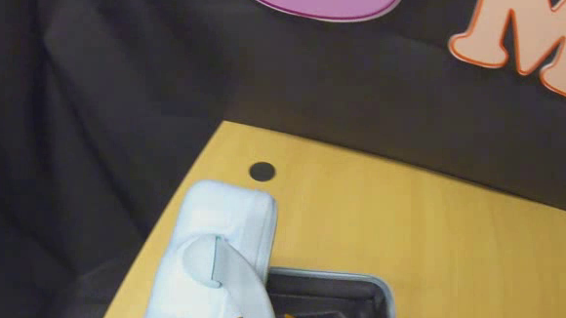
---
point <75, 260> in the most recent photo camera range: 80.1 centimetres.
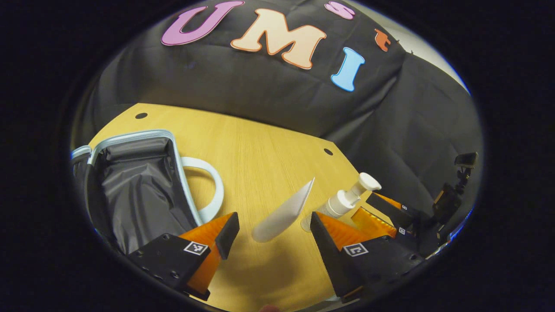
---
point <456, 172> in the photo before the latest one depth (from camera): 62.1 centimetres.
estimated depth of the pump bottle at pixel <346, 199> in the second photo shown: 19.8 centimetres.
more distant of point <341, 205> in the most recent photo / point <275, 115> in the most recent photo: Point <275, 115> in the most recent photo.
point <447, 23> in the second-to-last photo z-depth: 38.2 centimetres.
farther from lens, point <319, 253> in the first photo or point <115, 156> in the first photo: Point <115, 156> in the first photo.
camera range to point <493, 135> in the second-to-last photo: 51.2 centimetres.
